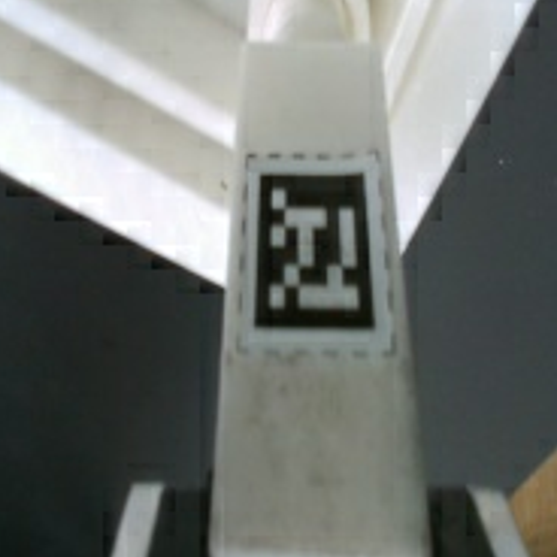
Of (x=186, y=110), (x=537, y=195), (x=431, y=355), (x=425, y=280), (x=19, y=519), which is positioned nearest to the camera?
(x=186, y=110)

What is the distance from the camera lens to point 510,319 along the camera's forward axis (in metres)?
0.21

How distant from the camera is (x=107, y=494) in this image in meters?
0.29

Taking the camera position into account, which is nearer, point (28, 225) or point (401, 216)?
point (401, 216)

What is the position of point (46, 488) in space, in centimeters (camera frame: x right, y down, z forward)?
(-14.2, 7.2, 29.5)

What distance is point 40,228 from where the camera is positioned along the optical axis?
0.657ft

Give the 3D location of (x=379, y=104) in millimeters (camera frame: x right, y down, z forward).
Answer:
(19, -19, 90)

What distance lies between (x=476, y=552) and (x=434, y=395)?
16.9cm

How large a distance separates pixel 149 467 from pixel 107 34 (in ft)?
0.58

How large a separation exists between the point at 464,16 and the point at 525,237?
9.3 cm

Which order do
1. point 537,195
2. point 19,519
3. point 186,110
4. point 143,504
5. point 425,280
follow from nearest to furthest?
1. point 143,504
2. point 186,110
3. point 537,195
4. point 425,280
5. point 19,519

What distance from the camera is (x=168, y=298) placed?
216mm

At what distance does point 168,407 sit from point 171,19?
138 mm

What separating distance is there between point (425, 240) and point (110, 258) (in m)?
0.13

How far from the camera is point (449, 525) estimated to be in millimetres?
82

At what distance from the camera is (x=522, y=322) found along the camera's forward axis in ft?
0.71

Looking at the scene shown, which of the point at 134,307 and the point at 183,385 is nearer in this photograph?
the point at 134,307

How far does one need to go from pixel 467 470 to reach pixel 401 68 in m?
0.18

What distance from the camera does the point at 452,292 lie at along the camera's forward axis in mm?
208

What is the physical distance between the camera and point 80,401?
9.95 inches

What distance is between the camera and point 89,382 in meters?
0.25

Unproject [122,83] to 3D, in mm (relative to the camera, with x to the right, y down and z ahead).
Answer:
(-46, -33, 141)

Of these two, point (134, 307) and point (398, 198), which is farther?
point (134, 307)
